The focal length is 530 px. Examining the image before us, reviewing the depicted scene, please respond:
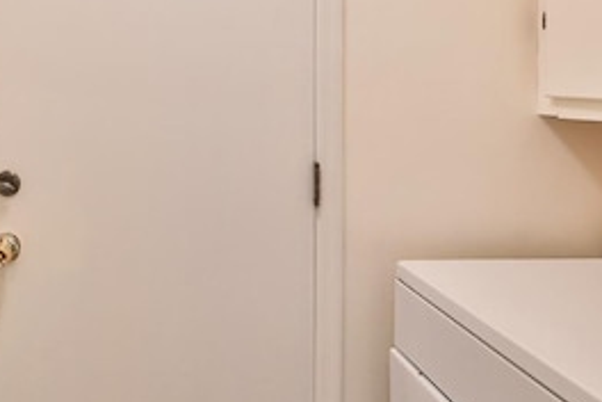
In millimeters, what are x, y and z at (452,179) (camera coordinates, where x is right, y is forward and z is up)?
(325, 1413, 69)

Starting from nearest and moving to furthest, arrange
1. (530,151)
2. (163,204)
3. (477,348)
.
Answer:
(477,348) < (163,204) < (530,151)

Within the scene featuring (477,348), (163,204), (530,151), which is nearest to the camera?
(477,348)

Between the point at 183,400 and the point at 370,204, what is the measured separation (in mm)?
625

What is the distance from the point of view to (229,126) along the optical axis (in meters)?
1.23

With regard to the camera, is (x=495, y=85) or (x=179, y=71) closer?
(x=179, y=71)

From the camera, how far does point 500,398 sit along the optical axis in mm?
971

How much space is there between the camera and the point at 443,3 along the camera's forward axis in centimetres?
133

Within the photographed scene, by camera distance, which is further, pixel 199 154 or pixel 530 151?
pixel 530 151

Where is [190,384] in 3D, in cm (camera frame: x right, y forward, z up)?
(-27, 131, -41)

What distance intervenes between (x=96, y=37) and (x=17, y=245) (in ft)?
1.67

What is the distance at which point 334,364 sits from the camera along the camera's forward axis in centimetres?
139

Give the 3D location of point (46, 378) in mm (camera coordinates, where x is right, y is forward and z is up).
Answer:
(-587, 1211, -405)

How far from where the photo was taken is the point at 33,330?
46.6 inches

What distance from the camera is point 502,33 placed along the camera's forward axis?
1376mm

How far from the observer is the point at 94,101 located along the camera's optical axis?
3.69ft

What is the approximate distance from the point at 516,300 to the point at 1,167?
105cm

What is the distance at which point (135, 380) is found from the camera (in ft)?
4.17

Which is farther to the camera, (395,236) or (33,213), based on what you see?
(395,236)

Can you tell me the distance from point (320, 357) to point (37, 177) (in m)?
0.77

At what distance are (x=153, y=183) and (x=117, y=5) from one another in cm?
42

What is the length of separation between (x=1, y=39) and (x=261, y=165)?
67 cm

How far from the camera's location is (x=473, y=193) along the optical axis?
1.43 metres
